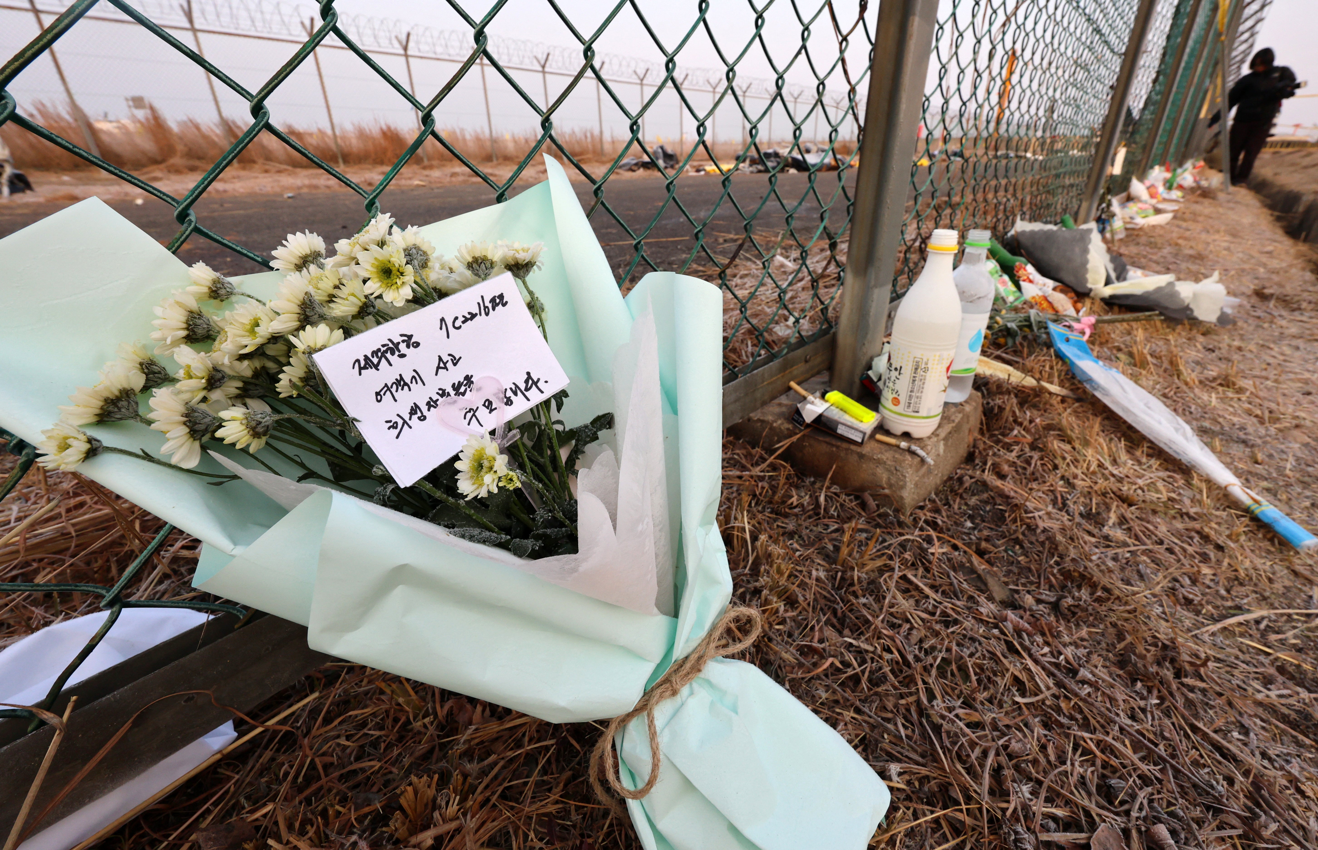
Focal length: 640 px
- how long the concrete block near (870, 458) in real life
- 284 millimetres
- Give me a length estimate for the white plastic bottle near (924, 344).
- 219 millimetres
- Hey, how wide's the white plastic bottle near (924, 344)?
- 69 millimetres
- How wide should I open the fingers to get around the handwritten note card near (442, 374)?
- 73 millimetres
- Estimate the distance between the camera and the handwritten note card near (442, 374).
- 358 millimetres
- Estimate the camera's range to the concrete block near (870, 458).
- 743 millimetres
